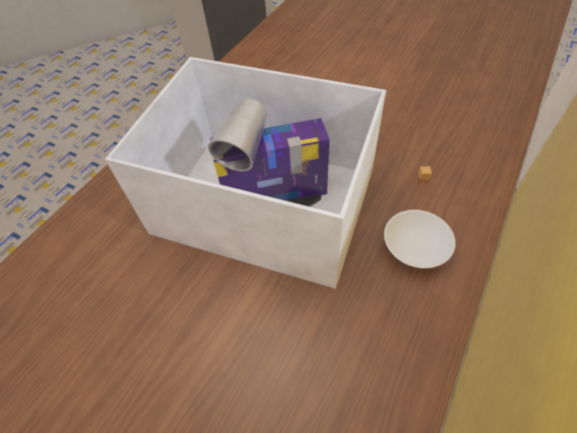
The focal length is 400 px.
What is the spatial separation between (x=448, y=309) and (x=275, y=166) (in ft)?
1.330

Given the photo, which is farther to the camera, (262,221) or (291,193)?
(291,193)

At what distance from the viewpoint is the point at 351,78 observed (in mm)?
1116

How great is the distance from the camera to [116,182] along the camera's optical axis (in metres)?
0.929

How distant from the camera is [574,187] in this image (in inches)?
40.28

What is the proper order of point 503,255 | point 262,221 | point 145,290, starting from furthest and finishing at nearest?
point 503,255, point 145,290, point 262,221

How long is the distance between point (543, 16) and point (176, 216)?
1281 mm

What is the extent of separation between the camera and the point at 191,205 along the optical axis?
2.245 feet

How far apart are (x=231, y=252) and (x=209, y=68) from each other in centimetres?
37.6

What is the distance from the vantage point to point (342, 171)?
35.89 inches

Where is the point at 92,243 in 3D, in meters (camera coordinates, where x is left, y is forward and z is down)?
(0.403, 0.832, 0.056)

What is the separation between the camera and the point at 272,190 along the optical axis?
82.5cm

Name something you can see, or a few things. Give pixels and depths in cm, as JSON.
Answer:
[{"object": "cup", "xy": [240, 133], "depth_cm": 67.6}, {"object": "box", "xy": [283, 162], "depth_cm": 76.8}, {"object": "cube", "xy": [425, 172], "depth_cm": 87.4}, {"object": "bowl", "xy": [420, 239], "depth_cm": 79.5}]

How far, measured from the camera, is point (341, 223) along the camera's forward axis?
57.8cm

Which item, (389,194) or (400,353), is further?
(389,194)

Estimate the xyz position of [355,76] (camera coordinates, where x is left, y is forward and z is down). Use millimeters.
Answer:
(-187, 1119, -386)

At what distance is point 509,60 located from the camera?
1.130m

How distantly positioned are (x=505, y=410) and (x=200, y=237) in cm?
72.3
